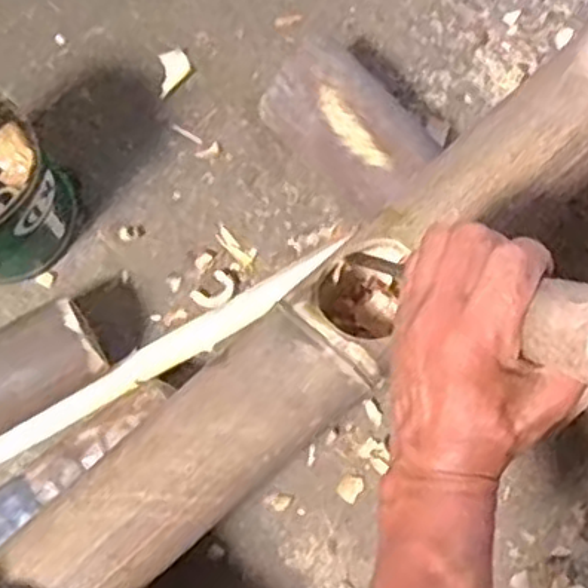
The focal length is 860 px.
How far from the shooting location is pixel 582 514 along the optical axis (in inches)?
22.96

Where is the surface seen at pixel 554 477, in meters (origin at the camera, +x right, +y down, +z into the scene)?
(0.183, 0.129, 0.590)

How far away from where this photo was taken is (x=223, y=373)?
50.9cm

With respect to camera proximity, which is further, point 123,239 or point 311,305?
point 123,239

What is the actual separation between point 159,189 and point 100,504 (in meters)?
0.249

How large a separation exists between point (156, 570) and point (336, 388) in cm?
14.8

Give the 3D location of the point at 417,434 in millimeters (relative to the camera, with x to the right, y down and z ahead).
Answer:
(62, 70, 424)

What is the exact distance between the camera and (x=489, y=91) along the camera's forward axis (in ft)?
2.137

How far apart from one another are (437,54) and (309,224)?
168 millimetres

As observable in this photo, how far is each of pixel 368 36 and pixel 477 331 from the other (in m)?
0.349

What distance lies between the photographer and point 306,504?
585mm

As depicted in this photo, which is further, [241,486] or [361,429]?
[361,429]

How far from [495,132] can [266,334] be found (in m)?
0.186

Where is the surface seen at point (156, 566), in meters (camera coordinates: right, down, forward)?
(-0.079, 0.158, 0.492)

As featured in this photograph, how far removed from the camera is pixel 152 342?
610mm

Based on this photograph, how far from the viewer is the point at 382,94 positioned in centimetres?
60.4

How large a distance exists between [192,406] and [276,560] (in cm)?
14.5

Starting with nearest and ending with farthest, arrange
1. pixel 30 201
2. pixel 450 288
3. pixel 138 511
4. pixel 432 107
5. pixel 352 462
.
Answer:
pixel 450 288, pixel 138 511, pixel 30 201, pixel 352 462, pixel 432 107

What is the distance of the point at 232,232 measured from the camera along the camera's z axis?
630mm

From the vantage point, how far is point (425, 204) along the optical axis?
0.509 meters

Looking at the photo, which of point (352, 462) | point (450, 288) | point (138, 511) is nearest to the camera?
point (450, 288)

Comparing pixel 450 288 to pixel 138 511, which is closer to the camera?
pixel 450 288

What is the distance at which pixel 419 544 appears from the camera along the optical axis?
1.310 feet
